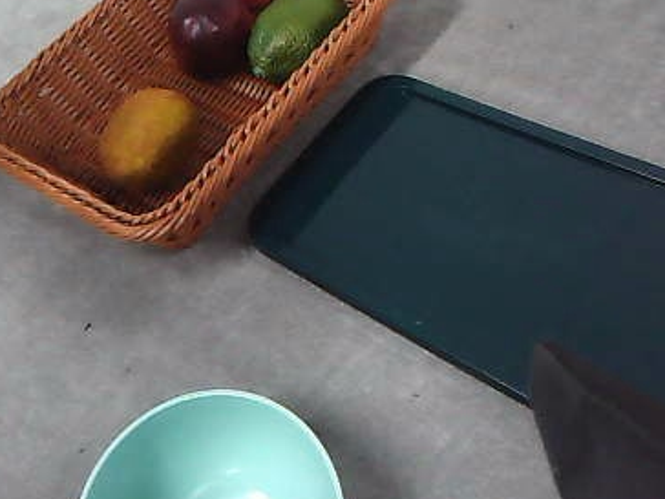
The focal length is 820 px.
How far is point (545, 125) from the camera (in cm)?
50.9
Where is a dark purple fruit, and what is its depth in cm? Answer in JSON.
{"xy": [209, 26], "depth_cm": 55.2}
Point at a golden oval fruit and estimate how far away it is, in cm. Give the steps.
Location: (148, 138)
Edges: (115, 181), (182, 94)
Size in the image = √((182 − 115)² + (181 − 94)²) = 110 px
True size ≈ 7.0 cm
Depth = focal length × true size ÷ size in the image = 820 × 7.0 ÷ 110 = 52.2 cm
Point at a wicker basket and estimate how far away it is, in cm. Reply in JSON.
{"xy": [66, 103], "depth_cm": 58.8}
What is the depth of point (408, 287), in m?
0.46
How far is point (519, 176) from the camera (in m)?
0.49
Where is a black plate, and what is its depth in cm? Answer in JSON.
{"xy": [525, 240], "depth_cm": 45.8}
